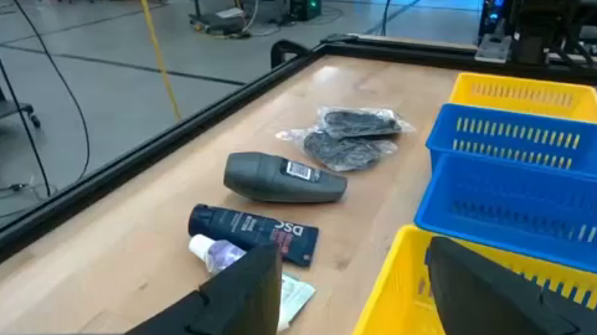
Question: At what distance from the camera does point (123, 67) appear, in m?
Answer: Its depth is about 3.634 meters.

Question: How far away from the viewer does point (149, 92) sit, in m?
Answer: 3.072 meters, roughly.

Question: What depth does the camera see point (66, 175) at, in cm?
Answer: Looks like 210.9 centimeters.

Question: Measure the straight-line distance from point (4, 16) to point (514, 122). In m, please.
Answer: About 6.563 meters.

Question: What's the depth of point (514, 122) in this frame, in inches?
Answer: About 15.8 inches from the camera.

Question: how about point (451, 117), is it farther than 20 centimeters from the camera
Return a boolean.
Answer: True

